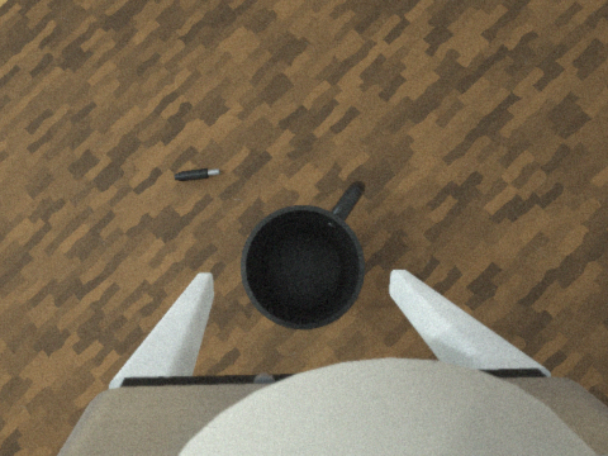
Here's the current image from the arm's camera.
Pixel 58,177 has a depth from the camera of 330 mm.
The scene depth at the plug at pixel 195,174 is 320 mm.
Between the plug at pixel 195,174 and pixel 594,221, the distance is 328 mm.
Measured from the camera, pixel 404,115 is 335 mm away.
The range from the camera to the mug at pixel 304,264 is 314 mm.
The image puts pixel 383,33 at a depth of 346 mm.
